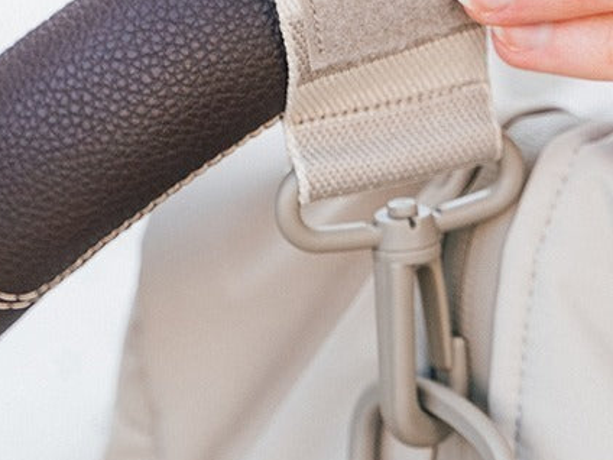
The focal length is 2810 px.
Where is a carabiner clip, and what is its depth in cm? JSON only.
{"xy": [409, 282], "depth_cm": 45.6}
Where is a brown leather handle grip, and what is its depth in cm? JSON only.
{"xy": [220, 23], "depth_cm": 44.2}
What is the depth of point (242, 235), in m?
0.492
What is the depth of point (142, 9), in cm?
44.3
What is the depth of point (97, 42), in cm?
44.1
